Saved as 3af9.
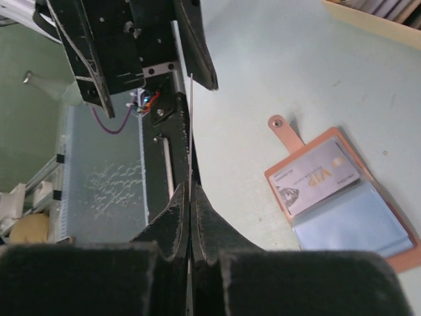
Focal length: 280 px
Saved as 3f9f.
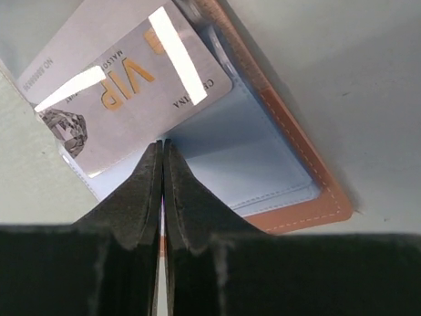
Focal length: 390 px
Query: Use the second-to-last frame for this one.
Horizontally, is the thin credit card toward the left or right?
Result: Right
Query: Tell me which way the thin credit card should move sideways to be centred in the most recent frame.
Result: Right
